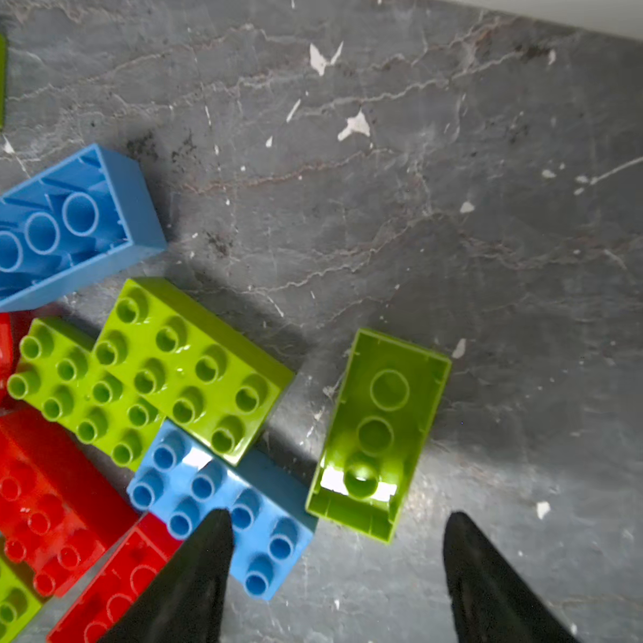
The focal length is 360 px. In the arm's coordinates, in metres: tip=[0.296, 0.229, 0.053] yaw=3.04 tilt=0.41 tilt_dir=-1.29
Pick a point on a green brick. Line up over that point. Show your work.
Green brick: pixel (379, 434)
Where the gripper would land: (351, 465)
Offset right in the picture ≈ 0.010 m
Offset up in the picture ≈ 0.011 m
Picture right, in the arm's axes = (cos(yaw), sin(yaw)) = (cos(3.04), sin(3.04)) = (-0.995, 0.101)
Picture up, in the arm's axes = (-sin(yaw), cos(yaw)) = (-0.101, -0.995)
Move = offset right × picture right + offset up × picture up = 0.010 × (-0.995, 0.101) + 0.011 × (-0.101, -0.995) = (-0.011, -0.010) m
Goal = tip + move = (0.296, 0.229) + (-0.011, -0.010) = (0.285, 0.219) m
Distance to move = √((-0.011)² + (-0.010)²) = 0.015 m
Lined up before the move (within 0.02 m)? 0.015 < 0.02, so yes
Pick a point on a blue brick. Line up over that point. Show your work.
Blue brick: pixel (256, 532)
Where the gripper would land: (351, 465)
Offset right in the picture ≈ -0.033 m
Offset up in the picture ≈ -0.022 m
Picture right, in the arm's axes = (cos(yaw), sin(yaw)) = (cos(3.04), sin(3.04)) = (-0.995, 0.101)
Picture up, in the arm's axes = (-sin(yaw), cos(yaw)) = (-0.101, -0.995)
Move = offset right × picture right + offset up × picture up = -0.033 × (-0.995, 0.101) + (-0.022) × (-0.101, -0.995) = (0.035, 0.019) m
Goal = tip + move = (0.296, 0.229) + (0.035, 0.019) = (0.331, 0.248) m
Distance to move = √(0.035² + 0.019²) = 0.040 m
Lined up before the move (within 0.02 m)? 0.040 ≥ 0.02, so no
